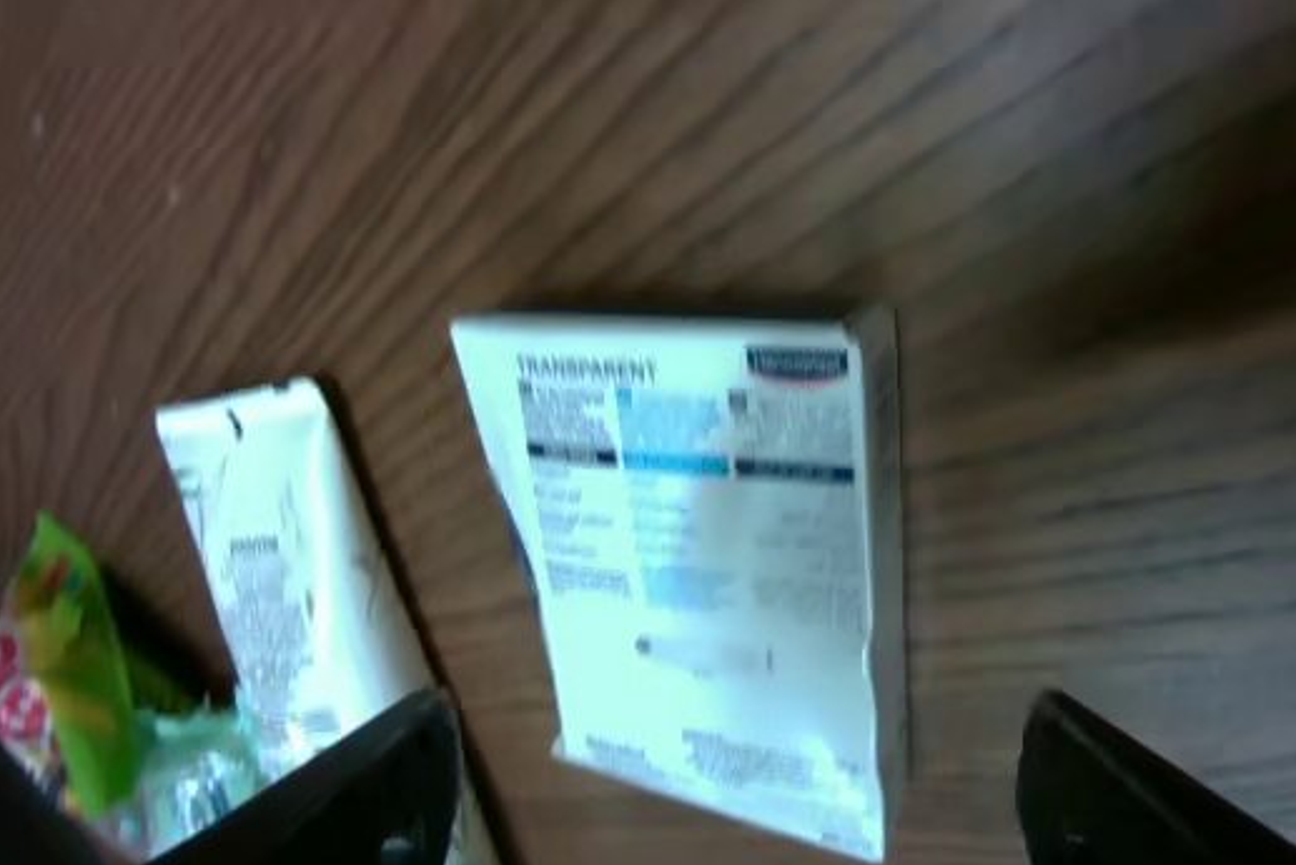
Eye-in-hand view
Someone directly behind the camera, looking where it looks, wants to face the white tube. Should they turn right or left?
left
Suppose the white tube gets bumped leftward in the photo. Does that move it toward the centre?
no
